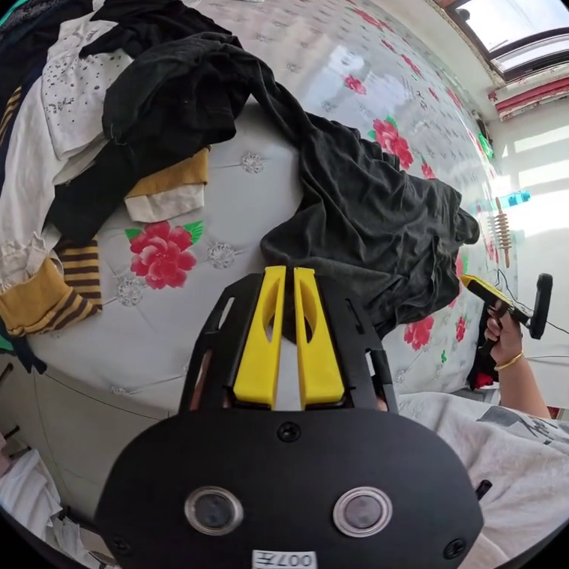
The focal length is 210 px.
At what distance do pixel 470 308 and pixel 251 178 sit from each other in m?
0.768

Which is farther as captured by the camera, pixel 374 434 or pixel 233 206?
pixel 233 206

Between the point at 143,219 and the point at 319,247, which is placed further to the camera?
the point at 319,247

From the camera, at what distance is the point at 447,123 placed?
1.918 feet

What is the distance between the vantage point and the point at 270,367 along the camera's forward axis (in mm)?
71

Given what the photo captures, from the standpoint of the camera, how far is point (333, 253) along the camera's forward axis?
312 mm

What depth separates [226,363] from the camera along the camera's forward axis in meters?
0.071

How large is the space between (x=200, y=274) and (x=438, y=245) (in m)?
0.500

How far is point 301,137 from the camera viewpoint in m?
0.279

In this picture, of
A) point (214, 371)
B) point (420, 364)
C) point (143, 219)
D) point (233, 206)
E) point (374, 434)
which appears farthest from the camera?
point (420, 364)

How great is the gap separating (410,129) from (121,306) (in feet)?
2.519

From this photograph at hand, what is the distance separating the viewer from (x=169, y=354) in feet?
0.745

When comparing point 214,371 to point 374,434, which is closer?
point 374,434

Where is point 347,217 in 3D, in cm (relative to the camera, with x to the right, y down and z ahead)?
(10.2, -10.8, 32.2)

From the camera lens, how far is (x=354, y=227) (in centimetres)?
33.0

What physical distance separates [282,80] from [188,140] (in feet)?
0.862

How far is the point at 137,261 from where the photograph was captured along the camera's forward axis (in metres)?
0.214

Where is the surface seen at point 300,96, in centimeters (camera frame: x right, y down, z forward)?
(2.7, -34.9, 29.5)

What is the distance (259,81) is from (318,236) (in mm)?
240

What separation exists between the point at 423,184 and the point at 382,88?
1.092 feet

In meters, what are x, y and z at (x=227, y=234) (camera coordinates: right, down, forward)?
(-0.072, -0.062, 0.256)

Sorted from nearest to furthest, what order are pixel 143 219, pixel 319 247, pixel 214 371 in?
pixel 214 371, pixel 143 219, pixel 319 247

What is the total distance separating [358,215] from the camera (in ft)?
1.086
